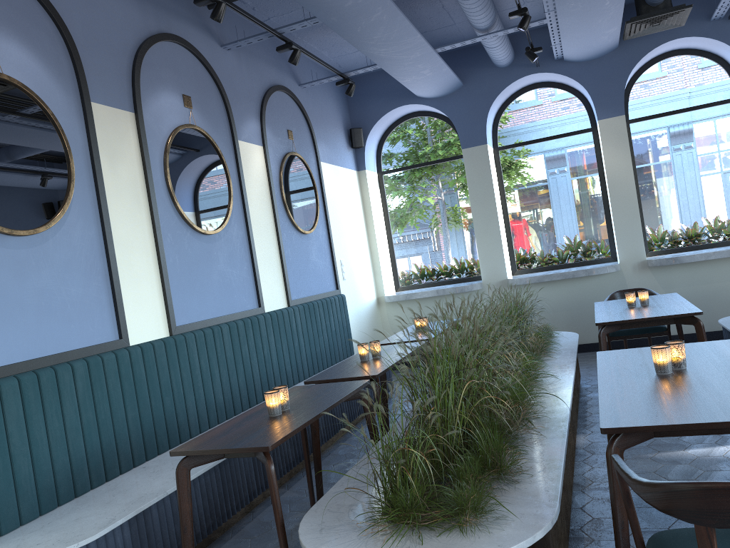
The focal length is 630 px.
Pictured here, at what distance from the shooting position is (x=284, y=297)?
594cm

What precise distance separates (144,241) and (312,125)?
3.42 metres

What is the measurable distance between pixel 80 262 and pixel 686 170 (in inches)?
268

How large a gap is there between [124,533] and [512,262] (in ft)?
20.6

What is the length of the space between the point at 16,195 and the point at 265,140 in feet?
9.68

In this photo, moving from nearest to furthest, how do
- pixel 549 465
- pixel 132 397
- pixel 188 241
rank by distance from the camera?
pixel 549 465
pixel 132 397
pixel 188 241

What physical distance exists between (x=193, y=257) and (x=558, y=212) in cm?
507

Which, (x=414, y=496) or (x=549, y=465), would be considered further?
(x=549, y=465)

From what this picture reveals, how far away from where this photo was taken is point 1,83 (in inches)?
130

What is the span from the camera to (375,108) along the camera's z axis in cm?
826

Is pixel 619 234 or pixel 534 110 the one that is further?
pixel 534 110

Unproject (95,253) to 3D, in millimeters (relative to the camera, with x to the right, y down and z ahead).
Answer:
(-1606, -121, 3764)

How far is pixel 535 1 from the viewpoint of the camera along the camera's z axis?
6676mm

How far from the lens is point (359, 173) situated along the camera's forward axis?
27.5ft

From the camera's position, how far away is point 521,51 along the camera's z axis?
761 cm

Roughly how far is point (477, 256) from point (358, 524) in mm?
6385

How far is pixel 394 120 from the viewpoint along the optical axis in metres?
8.65

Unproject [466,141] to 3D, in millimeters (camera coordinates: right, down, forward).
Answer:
(1268, -1651, 7894)

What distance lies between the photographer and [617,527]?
2.11 meters

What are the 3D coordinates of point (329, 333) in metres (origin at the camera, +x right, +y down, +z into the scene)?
(-0.37, 0.62, 6.59)

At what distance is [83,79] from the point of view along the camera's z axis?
12.6ft

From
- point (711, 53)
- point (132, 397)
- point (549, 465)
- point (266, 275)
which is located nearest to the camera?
point (549, 465)

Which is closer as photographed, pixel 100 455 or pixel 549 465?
pixel 549 465
